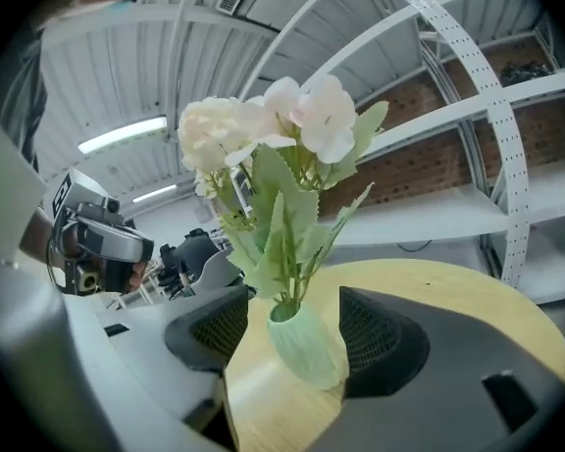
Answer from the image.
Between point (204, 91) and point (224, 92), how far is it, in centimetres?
The distance is about 31.5 centimetres.
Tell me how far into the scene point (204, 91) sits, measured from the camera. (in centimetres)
157.4 centimetres.
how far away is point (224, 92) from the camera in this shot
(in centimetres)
Estimated at 174.9 centimetres.
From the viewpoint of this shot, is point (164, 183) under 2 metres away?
no
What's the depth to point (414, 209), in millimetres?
Estimated at 698 millimetres.
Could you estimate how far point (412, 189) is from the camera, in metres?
Roughly 0.902 metres.
